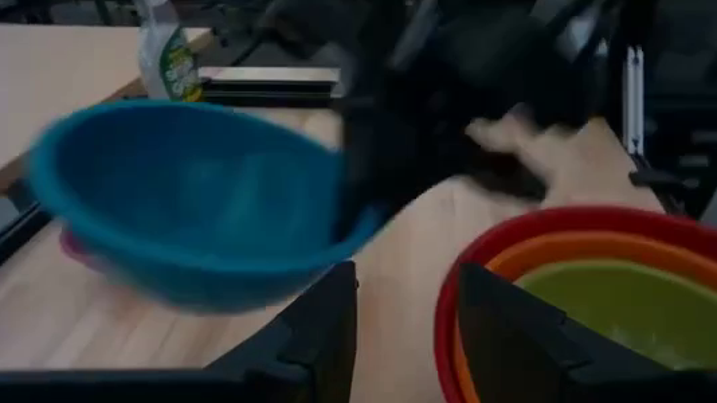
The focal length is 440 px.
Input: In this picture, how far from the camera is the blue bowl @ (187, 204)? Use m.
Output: 0.246 metres
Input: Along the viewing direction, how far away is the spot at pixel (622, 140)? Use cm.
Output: 60.2 centimetres
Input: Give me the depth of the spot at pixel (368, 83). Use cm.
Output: 20.9 centimetres
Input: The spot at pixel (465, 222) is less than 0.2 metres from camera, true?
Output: Nope
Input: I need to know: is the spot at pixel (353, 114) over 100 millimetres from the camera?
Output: Yep
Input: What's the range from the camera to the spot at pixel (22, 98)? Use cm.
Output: 72.5 centimetres
